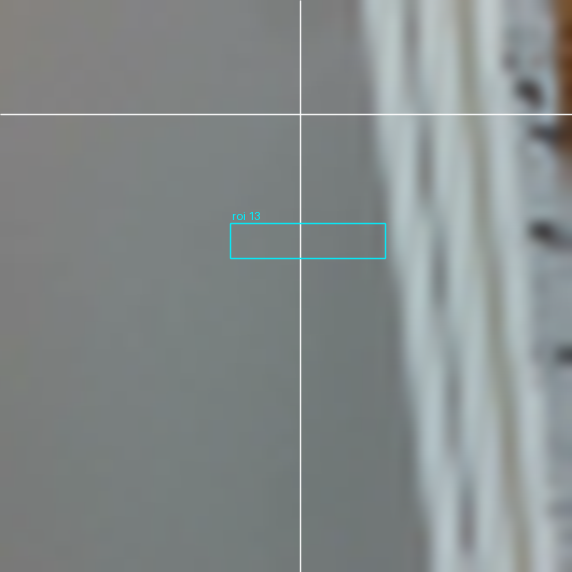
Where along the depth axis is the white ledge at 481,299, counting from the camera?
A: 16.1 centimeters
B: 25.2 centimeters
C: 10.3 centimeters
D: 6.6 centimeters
B
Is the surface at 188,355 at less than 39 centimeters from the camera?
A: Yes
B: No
A
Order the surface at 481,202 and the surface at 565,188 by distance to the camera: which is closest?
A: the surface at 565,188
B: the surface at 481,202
B
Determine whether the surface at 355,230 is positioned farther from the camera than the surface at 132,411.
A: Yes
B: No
B
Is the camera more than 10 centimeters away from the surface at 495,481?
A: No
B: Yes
B
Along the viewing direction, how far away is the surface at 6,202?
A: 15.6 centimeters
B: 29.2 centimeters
B
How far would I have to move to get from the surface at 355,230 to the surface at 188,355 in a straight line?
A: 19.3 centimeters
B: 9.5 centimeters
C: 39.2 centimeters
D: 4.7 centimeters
D
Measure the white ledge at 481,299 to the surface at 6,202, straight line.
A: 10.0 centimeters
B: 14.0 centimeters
A
